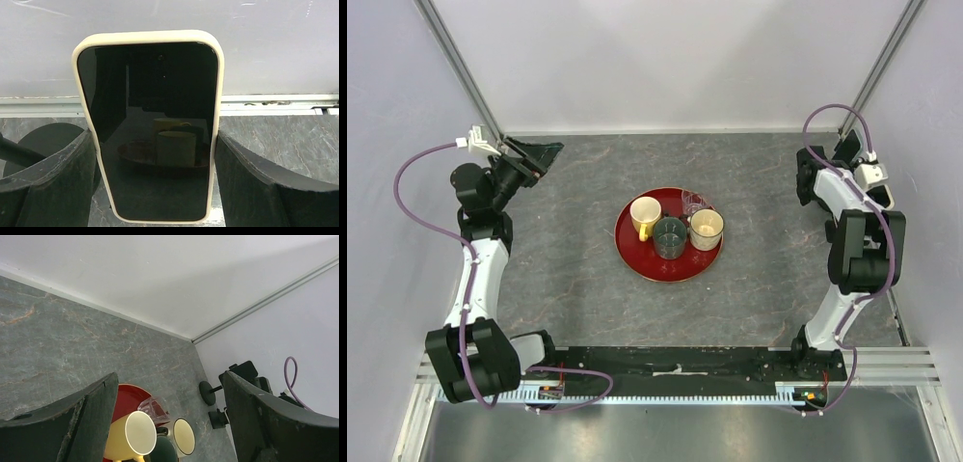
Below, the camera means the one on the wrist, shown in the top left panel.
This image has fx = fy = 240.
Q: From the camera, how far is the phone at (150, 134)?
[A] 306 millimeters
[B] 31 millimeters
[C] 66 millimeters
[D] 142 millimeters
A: [D]
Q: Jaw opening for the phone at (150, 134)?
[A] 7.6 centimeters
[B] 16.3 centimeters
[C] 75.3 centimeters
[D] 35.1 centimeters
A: [A]
